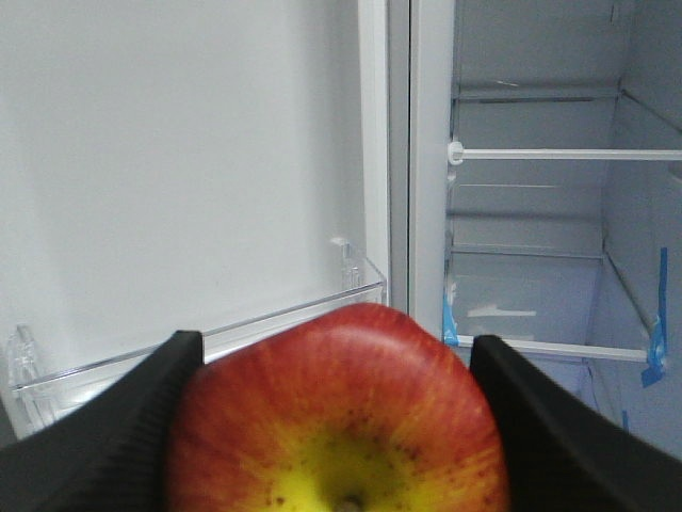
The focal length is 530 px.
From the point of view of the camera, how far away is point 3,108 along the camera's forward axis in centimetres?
32.3

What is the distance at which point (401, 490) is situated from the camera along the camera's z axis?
7.8 centimetres

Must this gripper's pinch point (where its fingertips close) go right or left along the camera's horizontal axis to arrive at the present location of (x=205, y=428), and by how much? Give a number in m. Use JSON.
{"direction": "left", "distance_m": 0.020}

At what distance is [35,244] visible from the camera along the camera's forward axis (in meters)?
0.366

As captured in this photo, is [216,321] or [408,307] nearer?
[216,321]

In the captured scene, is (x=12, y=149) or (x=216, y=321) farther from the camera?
(x=216, y=321)

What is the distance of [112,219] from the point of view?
0.385 metres

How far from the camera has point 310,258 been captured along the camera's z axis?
47.2cm

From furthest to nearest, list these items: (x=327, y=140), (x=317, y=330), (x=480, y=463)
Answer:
(x=327, y=140), (x=317, y=330), (x=480, y=463)

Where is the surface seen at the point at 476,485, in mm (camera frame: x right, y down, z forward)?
(16, 30, 63)

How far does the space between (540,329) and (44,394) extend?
0.979 m

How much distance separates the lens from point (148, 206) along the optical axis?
0.394 m

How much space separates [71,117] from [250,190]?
0.136 metres

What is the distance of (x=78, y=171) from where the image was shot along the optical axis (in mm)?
360

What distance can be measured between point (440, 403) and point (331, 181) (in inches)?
14.74

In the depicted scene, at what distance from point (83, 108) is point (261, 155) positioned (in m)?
0.128

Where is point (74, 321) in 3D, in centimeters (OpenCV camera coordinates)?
(-20.4, 6.4, 40.3)

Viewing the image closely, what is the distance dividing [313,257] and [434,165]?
0.180 meters

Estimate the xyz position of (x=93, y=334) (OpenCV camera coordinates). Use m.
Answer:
(-0.194, 0.076, 0.413)

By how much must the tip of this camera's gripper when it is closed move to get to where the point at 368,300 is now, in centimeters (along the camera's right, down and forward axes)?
(2.1, 1.8, 28.5)

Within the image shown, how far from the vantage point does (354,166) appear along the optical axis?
43.1cm

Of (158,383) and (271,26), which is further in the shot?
(271,26)

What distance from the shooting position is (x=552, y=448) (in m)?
0.072

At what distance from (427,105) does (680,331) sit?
1.527 feet

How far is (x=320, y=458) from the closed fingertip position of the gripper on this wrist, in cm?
3.4

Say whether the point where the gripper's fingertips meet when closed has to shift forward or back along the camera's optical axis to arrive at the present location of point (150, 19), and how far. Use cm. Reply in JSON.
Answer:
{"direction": "forward", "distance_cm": 22.3}

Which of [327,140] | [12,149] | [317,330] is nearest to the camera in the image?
[317,330]
